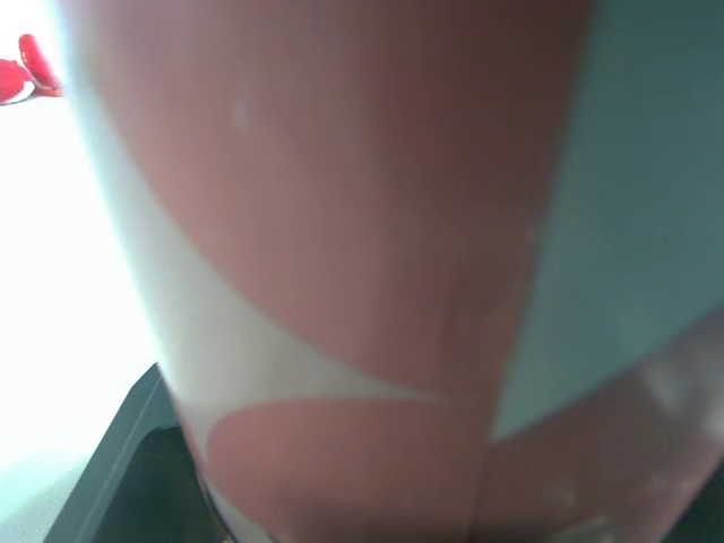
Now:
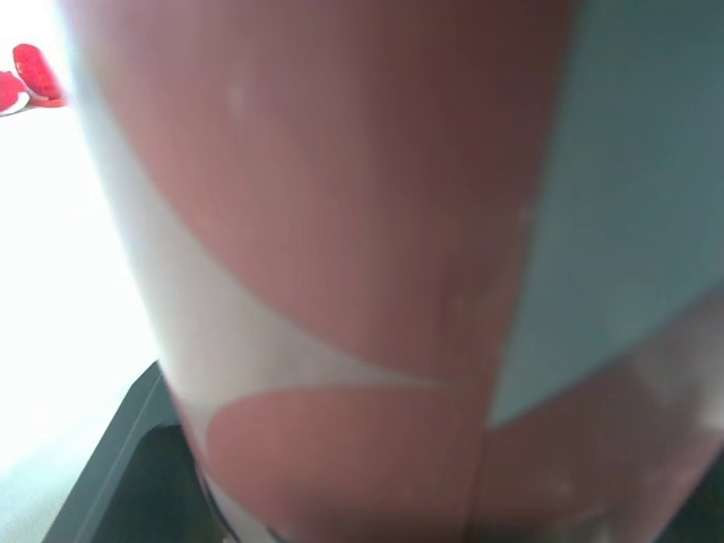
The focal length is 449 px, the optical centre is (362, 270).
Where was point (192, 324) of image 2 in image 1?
[196, 340]
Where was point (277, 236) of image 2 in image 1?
[287, 255]
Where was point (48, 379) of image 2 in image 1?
[48, 381]
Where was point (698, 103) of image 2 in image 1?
out of view
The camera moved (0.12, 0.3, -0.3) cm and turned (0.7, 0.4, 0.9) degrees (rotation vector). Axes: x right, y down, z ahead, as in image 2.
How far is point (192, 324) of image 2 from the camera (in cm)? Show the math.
Match in image 1: (196, 340)
Lens distortion: small
Corrected for the turn = (196, 340) rotated by (-0.7, -0.4, -0.9) degrees = (193, 348)
Shift in y = 348 − 324 = 24 px
Pixels from centre = 348 − 270 = 78 px
Depth = (focal length × move down − pixels from centre × move ahead) ÷ shift = (449 × 0.3 − 78 × (-0.3)) ÷ 24 = (134.7 − (-23.4)) ÷ 24 = 158.1 ÷ 24 = 6.6 cm
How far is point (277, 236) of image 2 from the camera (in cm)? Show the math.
Match in image 1: (287, 255)
Lens distortion: small
Corrected for the turn = (287, 255) rotated by (-0.7, -0.4, -0.9) degrees = (284, 262)
Shift in y = 262 − 236 = 26 px
Pixels from centre = 262 − 270 = -8 px
Depth = (focal length × move down − pixels from centre × move ahead) ÷ shift = (449 × 0.3 − (-8) × (-0.3)) ÷ 26 = (134.7 − 2.4) ÷ 26 = 132.3 ÷ 26 = 5.1 cm
